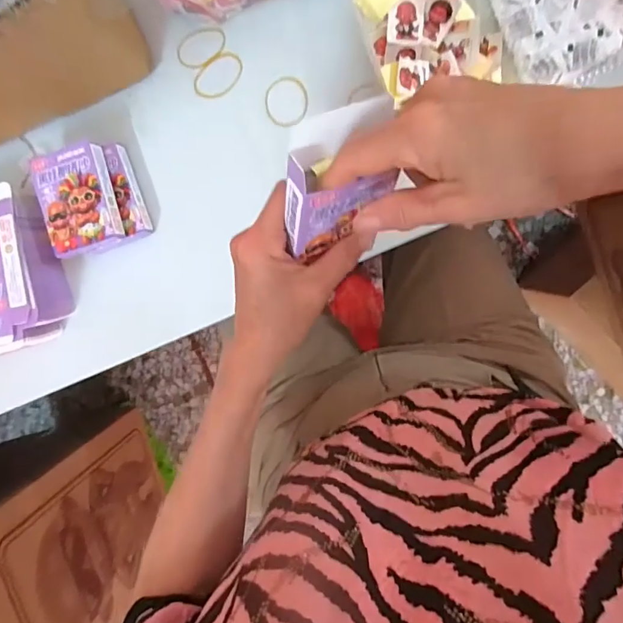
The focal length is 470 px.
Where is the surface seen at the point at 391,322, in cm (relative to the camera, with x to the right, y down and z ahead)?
(9.8, 1.1, 60.3)

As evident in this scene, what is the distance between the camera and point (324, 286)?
0.301m

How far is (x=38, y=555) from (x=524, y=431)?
0.630 m

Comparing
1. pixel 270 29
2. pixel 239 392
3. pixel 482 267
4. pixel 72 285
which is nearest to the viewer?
pixel 239 392

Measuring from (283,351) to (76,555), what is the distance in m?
0.603

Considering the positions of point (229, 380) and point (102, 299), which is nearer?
point (229, 380)

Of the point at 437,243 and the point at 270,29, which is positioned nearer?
the point at 270,29

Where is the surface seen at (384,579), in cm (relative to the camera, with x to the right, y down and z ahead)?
(3.8, 14.4, 26.8)

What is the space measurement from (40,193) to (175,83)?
16.5 cm

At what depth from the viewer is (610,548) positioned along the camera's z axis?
235 mm

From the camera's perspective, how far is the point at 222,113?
17.32 inches

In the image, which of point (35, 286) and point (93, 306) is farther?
point (93, 306)

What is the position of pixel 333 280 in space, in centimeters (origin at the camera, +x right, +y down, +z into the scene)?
(1.2, -2.1, 30.1)

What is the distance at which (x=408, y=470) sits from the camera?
13.46 inches

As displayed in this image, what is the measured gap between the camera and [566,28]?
0.396 metres

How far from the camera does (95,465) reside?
31.92 inches

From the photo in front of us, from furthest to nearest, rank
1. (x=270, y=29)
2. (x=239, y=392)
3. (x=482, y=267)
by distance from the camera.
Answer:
(x=482, y=267) > (x=270, y=29) > (x=239, y=392)

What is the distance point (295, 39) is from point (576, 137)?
0.320 m

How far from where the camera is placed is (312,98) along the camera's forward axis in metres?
0.431

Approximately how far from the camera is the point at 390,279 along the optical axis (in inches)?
23.24

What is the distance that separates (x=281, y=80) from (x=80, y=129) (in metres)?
0.209

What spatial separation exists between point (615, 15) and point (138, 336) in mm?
521

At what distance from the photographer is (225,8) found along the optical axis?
0.405 metres
